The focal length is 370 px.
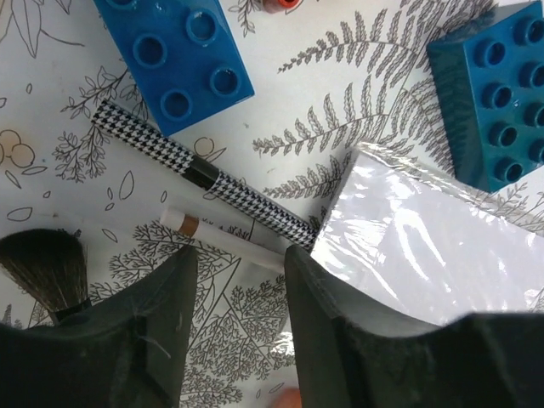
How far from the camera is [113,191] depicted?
131mm

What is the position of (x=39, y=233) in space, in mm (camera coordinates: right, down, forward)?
(-82, 10, 122)

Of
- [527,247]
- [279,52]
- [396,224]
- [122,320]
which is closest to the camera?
[122,320]

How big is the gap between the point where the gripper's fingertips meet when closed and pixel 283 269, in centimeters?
2.3

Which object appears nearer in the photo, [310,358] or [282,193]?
[310,358]

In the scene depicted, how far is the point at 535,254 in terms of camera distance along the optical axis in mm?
207

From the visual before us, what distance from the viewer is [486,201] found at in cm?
18.4

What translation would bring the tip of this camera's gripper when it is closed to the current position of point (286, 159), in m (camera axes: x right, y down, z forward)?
(0.019, -0.038, -0.002)

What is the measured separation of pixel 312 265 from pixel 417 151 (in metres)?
0.079

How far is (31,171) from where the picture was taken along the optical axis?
121 mm

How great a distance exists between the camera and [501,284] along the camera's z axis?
0.682 ft

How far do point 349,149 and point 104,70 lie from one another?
0.096 meters

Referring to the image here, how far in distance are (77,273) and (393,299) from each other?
14.7 centimetres

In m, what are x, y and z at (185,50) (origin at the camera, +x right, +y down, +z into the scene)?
(-0.025, -0.044, 0.105)

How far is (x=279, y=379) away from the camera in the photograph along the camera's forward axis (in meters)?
0.187

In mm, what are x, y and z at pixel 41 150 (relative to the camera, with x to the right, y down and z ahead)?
(-79, -19, 120)

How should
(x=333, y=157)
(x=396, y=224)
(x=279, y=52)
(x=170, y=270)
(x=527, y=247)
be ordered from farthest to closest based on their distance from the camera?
(x=527, y=247) → (x=396, y=224) → (x=333, y=157) → (x=279, y=52) → (x=170, y=270)

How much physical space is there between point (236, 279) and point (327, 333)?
0.308ft

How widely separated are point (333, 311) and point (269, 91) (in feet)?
0.281

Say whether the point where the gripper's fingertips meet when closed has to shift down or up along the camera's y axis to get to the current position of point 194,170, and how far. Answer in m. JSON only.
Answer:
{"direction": "up", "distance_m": 0.032}

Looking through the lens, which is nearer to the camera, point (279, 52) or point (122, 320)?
point (122, 320)

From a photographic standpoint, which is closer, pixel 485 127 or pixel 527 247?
pixel 485 127

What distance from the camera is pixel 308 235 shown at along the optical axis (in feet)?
0.525

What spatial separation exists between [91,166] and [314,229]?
0.093 meters

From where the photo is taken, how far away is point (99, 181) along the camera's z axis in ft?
0.422

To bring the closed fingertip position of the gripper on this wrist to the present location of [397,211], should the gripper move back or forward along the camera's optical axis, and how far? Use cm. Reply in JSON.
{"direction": "forward", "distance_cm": 2.2}

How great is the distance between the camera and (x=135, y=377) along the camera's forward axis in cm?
6.0
